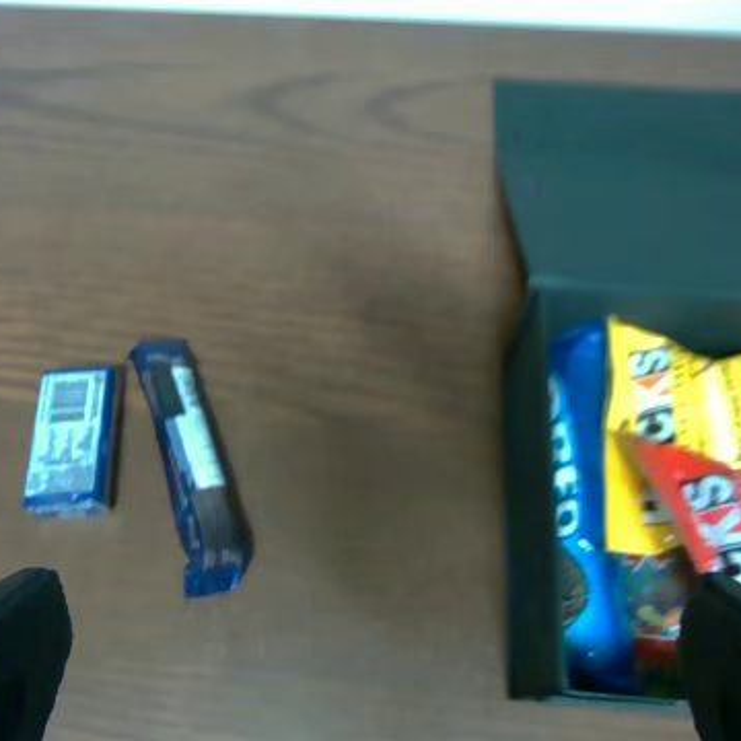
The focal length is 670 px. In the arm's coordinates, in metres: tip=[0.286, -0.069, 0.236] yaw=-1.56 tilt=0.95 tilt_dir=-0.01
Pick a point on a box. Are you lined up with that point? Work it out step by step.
Box: at (674, 233)
Spot straight below the gripper: (350, 693)
Error right in the picture ≈ 0.172 m
Error up in the picture ≈ 0.227 m
Picture right, in the arm's axes = (cos(yaw), sin(yaw)) = (cos(-1.56), sin(-1.56)) = (0.011, -1.000)
Picture up, in the arm's axes = (-sin(yaw), cos(yaw)) = (1.000, 0.011)
Move = error right × picture right + error up × picture up = 0.172 × (0.011, -1.000) + 0.227 × (1.000, 0.011) = (0.229, -0.170) m
New position = tip + move = (0.286, -0.069) + (0.229, -0.170) = (0.515, -0.239) m
Length of the move = √(0.229² + (-0.170)²) = 0.285 m
Lined up (within 0.02 m)? 0.285 ≥ 0.02, so no
